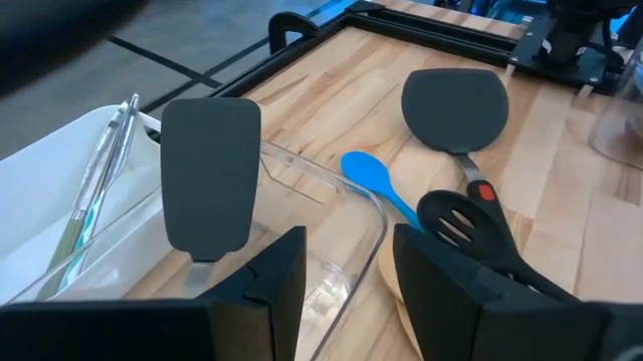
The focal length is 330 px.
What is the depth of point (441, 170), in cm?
37.4
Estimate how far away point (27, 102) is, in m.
2.009
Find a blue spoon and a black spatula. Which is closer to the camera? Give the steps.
Blue spoon: at (365, 169), depth ≈ 35.7 cm
Black spatula: at (211, 126), depth ≈ 24.8 cm
Comparison: 24.8 < 35.7
Closer to the camera: black spatula
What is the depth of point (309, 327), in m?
0.260
